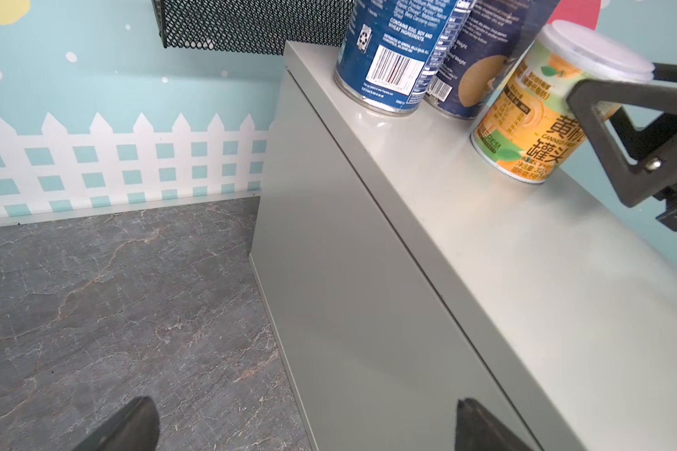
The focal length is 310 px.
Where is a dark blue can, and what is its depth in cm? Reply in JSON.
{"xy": [408, 19], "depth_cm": 21.3}
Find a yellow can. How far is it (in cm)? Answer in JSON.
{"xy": [527, 135], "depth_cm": 23.4}
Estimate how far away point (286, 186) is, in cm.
36.4
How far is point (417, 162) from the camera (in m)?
0.229
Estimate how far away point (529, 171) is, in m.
0.248
